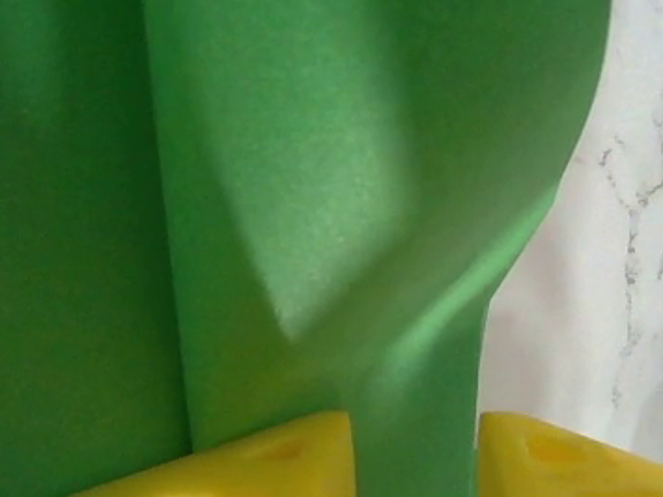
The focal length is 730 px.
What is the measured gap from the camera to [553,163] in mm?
107

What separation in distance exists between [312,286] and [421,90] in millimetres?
26

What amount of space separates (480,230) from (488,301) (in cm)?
1.2

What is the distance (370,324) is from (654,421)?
114 mm

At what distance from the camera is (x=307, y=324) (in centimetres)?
8.5

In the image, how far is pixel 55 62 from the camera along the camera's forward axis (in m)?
0.061

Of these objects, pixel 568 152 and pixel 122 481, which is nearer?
pixel 122 481

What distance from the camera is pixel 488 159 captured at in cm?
9.7

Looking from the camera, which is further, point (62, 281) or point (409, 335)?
point (409, 335)

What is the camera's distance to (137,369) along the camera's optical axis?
74 millimetres

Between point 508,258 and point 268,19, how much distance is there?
0.054 meters

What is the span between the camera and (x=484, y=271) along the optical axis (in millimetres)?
102

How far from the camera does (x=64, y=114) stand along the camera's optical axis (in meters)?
0.062

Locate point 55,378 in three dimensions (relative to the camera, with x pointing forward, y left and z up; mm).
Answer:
(69, 25, -12)

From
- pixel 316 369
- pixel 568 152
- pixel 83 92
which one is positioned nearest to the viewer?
pixel 83 92

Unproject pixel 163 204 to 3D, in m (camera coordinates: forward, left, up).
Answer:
(0.072, 0.016, 0.004)

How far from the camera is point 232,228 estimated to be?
75 mm

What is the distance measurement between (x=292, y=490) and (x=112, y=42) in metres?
0.044

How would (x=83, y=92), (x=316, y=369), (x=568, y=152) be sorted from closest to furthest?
1. (x=83, y=92)
2. (x=316, y=369)
3. (x=568, y=152)

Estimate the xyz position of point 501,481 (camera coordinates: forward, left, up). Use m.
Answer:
(0.081, -0.019, -0.026)

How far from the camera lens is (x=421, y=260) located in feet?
0.304

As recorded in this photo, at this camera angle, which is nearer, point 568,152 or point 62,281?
point 62,281
